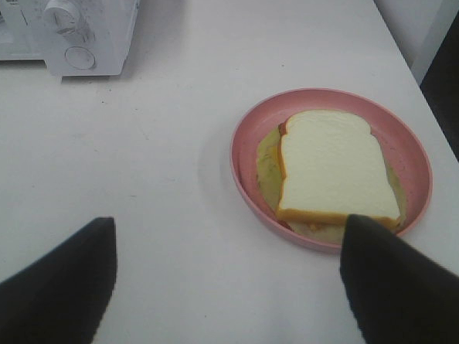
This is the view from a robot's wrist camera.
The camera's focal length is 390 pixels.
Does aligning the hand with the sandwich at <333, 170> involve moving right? Yes
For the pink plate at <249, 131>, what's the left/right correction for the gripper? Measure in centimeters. right: 3.0
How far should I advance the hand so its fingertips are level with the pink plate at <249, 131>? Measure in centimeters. 31.9
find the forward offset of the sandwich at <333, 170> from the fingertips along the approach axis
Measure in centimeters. 23.3
